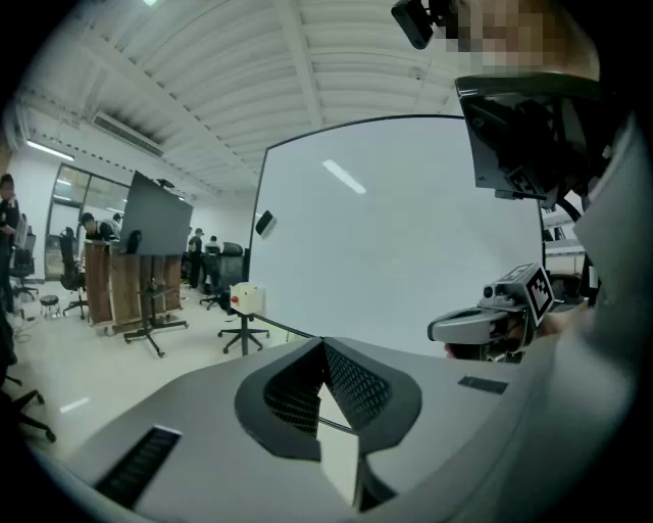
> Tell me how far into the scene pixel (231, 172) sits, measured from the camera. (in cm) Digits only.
304.6
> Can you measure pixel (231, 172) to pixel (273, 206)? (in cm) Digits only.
358.0
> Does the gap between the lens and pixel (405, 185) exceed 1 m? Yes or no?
No
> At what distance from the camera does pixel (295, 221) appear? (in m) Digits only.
0.623
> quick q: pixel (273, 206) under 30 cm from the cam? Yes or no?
No
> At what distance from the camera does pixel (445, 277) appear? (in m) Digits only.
0.395
